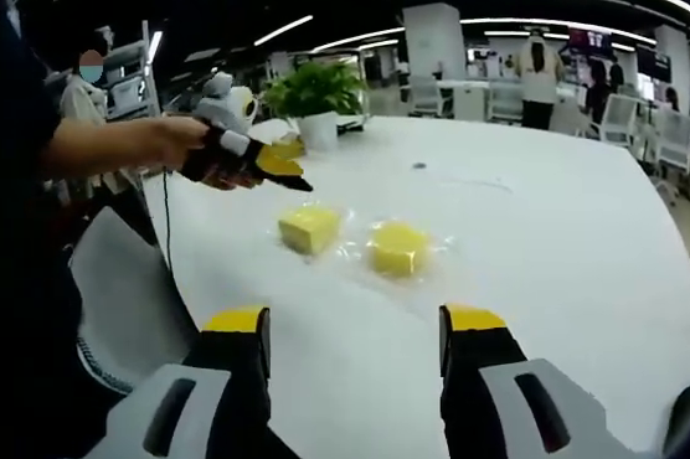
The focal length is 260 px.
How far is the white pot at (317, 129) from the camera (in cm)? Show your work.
Real span: about 13.5 cm
Opposite edges: (299, 131), (336, 131)
Span in pixels = 336 - 299 = 37 px
Distance from the camera = focal length * real span / span in pixels = 260 * 13.5 / 37 = 94.9 cm
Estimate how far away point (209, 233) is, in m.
0.503
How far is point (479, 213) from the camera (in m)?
0.428
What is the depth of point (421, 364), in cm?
21.2
